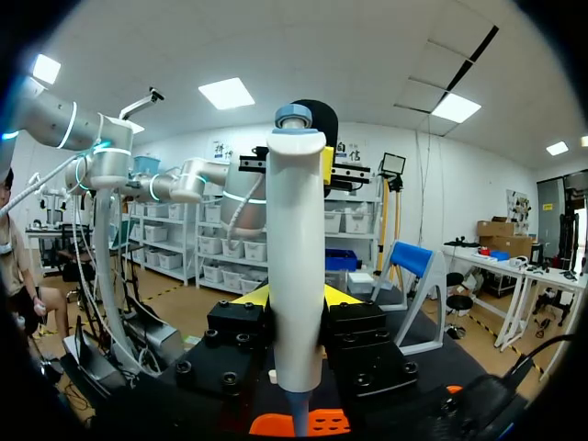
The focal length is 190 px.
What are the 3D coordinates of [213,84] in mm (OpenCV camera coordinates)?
(-1010, -1563, 1772)

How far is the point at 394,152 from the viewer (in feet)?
8.529

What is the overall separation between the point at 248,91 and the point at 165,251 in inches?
114.05

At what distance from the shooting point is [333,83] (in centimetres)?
182.6

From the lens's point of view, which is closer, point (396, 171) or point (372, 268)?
point (396, 171)

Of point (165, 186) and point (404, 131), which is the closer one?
point (165, 186)

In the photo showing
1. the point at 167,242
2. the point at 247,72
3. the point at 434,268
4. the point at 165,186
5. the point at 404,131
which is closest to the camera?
the point at 434,268

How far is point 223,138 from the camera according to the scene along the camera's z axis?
2.996m

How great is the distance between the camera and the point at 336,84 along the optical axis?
1.850 m

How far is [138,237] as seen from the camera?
2710 millimetres

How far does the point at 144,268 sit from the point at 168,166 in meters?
2.031

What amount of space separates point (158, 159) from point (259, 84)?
8.311 feet

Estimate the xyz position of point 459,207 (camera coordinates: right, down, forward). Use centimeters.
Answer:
(269.6, -12.5, 239.7)

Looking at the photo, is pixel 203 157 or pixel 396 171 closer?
pixel 396 171

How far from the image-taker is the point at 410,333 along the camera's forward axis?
0.426m

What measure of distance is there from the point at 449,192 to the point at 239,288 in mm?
3484

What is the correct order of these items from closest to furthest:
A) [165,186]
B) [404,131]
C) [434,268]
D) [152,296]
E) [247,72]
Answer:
[434,268], [165,186], [247,72], [152,296], [404,131]

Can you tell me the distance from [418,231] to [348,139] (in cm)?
173.7

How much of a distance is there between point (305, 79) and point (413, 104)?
143.5cm

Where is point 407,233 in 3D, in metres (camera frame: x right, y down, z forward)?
(1.600, 0.280, 2.508)

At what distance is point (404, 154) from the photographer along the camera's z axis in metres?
2.575

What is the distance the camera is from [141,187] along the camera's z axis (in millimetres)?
701

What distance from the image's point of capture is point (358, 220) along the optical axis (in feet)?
6.742
